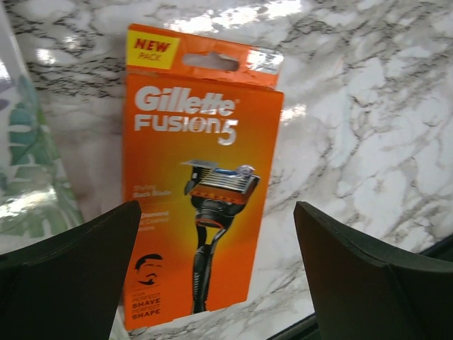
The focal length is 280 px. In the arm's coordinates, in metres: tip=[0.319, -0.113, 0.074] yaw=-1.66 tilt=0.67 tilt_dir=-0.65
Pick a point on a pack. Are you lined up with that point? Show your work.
Pack: pixel (202, 177)
Spot straight below the gripper: (196, 185)
Error right in the image ≈ 0.004 m
Error up in the image ≈ 0.004 m
Image right, in the arm's axes = (cos(yaw), sin(yaw)) = (cos(-1.66), sin(-1.66)) = (-0.089, -0.996)
Image up, in the arm's axes = (-sin(yaw), cos(yaw)) = (0.996, -0.089)
Move = error right × image right + error up × image up = 0.004 × (-0.089, -0.996) + 0.004 × (0.996, -0.089) = (0.004, -0.004) m
Target = tip + move = (0.319, -0.113) + (0.004, -0.004) = (0.323, -0.117) m
Length of the move = √(0.004² + (-0.004)²) = 0.006 m
Lined up (within 0.02 m)? 0.006 < 0.02, so yes
